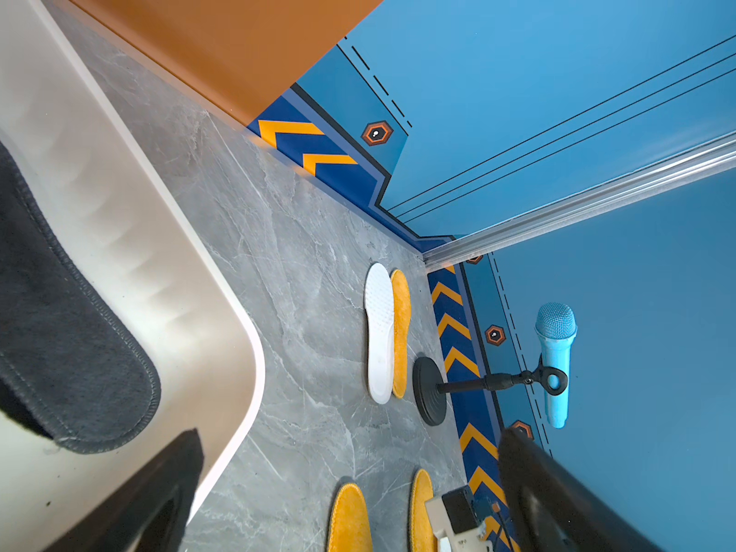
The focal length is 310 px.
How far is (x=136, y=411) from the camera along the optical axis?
0.188 meters

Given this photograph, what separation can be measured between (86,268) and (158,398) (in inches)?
3.78

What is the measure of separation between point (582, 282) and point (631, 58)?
0.402 m

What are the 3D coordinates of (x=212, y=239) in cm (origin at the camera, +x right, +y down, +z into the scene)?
(-15.2, -3.3, 29.4)

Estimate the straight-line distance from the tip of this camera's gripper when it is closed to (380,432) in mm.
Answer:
370

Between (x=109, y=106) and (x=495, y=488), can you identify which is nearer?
(x=109, y=106)

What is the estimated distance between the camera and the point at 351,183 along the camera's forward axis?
54.9cm

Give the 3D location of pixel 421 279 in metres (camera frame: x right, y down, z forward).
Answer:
(0.125, 0.008, 0.744)

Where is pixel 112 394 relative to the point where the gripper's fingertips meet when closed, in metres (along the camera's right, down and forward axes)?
(-0.150, 0.018, 0.085)

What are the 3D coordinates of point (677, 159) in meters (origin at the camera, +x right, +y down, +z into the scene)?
(0.577, -0.204, 0.605)

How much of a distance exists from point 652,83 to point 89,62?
66.7cm

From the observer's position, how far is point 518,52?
0.375 metres

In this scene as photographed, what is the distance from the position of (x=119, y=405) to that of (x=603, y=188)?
83.3 centimetres

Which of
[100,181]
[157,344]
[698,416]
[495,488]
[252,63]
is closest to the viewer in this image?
[100,181]

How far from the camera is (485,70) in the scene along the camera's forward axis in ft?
1.277

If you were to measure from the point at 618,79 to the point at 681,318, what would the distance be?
1.371 feet

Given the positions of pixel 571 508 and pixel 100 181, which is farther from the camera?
pixel 100 181

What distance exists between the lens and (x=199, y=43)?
307mm

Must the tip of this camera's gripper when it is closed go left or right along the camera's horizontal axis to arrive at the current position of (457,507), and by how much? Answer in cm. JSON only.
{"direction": "right", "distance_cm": 9.2}

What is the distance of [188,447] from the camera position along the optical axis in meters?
0.083

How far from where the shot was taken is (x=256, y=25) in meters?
0.300

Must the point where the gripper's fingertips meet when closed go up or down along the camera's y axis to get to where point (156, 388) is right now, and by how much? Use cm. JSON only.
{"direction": "down", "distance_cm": 2.2}

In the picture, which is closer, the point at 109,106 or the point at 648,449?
the point at 109,106

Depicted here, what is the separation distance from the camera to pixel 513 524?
0.097m

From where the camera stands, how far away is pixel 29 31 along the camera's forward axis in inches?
6.35

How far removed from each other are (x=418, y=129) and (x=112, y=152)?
0.383 m

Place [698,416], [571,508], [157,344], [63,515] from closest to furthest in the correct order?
[571,508], [63,515], [157,344], [698,416]
